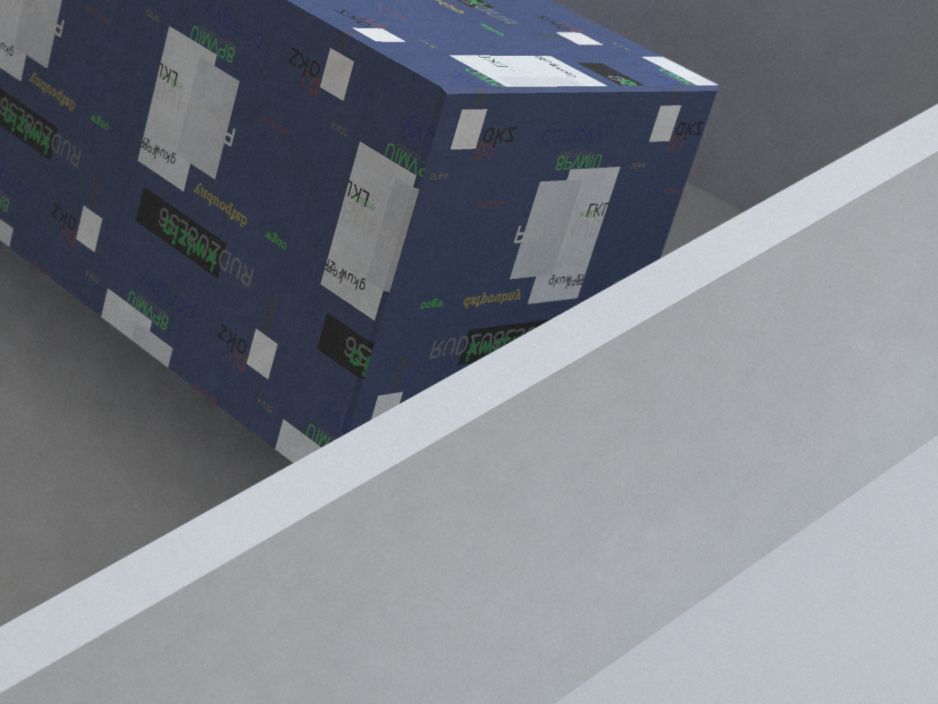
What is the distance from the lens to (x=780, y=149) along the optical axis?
46.6 cm

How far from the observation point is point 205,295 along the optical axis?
0.381m

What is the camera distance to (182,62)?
0.379m

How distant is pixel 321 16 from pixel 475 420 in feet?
0.282

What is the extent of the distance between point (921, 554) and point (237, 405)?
0.132m

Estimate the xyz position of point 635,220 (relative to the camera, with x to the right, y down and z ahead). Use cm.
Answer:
(3.1, -2.4, 39.1)

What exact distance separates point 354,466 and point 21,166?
0.481 ft

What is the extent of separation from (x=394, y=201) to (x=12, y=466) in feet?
0.356

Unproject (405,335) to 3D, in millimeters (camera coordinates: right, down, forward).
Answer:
(-11, -3, 358)

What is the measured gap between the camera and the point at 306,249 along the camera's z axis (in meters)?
0.362

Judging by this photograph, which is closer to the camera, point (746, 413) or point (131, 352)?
point (746, 413)

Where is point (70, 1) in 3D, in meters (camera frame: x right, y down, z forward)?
(-0.076, -0.067, 0.399)

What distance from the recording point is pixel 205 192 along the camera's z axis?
37.8 cm

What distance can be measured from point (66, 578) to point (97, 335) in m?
0.074

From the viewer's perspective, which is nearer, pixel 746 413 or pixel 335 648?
pixel 335 648

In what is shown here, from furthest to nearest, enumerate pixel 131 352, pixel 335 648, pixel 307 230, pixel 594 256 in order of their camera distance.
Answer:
pixel 131 352 → pixel 594 256 → pixel 307 230 → pixel 335 648

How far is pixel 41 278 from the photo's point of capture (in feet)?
1.501

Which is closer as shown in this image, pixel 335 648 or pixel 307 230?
pixel 335 648

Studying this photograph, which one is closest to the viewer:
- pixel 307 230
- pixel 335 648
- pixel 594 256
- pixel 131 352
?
pixel 335 648

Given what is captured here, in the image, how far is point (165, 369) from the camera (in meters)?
0.433

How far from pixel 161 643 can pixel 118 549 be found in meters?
0.111

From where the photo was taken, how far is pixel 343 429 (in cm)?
36.0

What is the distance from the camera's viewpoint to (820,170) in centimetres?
36.3
